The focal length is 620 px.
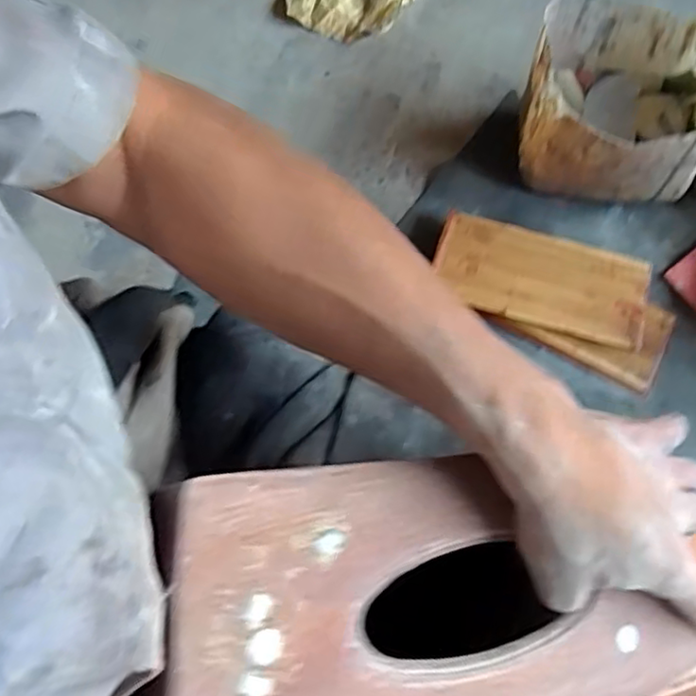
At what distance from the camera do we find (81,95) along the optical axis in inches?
9.74

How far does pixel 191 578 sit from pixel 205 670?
0.100 feet

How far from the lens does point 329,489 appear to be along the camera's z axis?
0.282 metres

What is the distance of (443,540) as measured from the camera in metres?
0.295

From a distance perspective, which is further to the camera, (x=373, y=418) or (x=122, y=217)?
(x=373, y=418)

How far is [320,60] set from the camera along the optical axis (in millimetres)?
897

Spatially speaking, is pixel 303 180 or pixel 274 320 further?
pixel 274 320

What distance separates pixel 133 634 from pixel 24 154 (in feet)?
0.557

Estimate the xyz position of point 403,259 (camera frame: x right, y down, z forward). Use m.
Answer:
(0.026, -0.041, 0.278)

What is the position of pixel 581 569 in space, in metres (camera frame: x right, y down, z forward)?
(0.104, 0.095, 0.280)

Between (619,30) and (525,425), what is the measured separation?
64.0 cm

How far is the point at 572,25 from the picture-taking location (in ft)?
2.233

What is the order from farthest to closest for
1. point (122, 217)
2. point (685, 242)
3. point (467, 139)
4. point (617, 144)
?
1. point (467, 139)
2. point (685, 242)
3. point (617, 144)
4. point (122, 217)

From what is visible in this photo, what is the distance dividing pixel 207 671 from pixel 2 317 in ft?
0.467

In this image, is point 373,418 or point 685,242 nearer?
point 373,418

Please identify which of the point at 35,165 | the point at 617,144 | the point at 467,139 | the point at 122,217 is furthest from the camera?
the point at 467,139

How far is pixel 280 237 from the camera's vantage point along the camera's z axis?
272 millimetres

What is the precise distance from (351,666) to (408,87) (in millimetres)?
748

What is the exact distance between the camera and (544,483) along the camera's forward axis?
0.260 metres

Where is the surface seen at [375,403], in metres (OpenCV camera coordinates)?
(0.021, 0.031, 0.404)

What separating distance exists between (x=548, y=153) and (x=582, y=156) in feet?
0.155

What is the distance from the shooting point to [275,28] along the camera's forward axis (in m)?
0.931

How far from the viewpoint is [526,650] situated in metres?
0.299
